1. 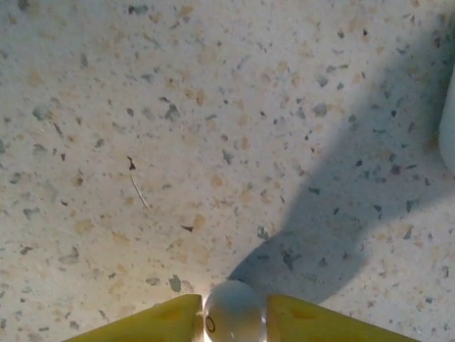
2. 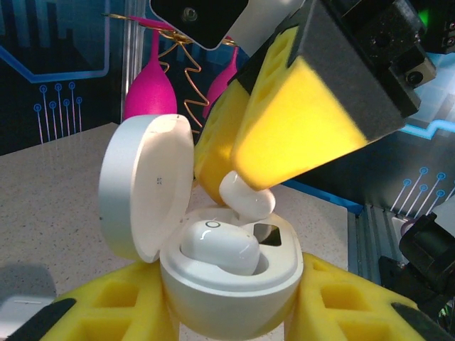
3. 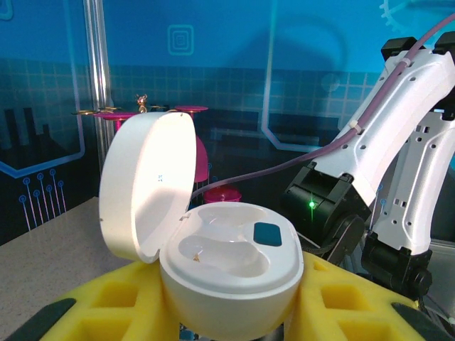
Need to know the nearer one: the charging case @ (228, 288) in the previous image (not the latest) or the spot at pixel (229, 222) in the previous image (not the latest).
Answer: the charging case @ (228, 288) in the previous image (not the latest)
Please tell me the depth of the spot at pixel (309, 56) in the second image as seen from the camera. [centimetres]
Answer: 8.2 centimeters
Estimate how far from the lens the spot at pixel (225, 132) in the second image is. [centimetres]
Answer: 12.1 centimeters
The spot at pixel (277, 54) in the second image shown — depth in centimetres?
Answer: 10.4 centimeters
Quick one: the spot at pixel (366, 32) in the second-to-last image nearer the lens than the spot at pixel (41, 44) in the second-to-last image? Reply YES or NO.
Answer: YES
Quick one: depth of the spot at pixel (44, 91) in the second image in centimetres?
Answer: 60.8 centimeters
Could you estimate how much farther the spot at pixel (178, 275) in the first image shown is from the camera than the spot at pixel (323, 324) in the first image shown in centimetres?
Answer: 2.7 centimeters
